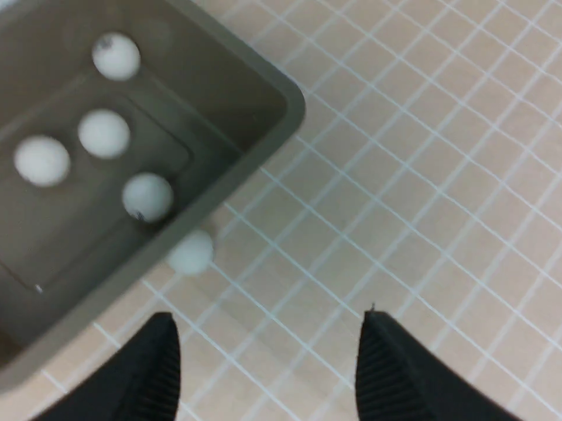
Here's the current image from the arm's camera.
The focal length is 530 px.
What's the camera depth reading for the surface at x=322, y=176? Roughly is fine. Around 48 centimetres.
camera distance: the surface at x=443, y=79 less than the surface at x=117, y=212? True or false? False.
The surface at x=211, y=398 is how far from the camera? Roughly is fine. Around 39 centimetres.
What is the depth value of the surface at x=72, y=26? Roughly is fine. Around 43 centimetres.
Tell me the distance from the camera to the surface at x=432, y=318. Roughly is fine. Around 45 centimetres.
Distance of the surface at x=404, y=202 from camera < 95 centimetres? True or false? True.
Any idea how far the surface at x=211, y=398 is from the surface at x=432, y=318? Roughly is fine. Around 19 centimetres.
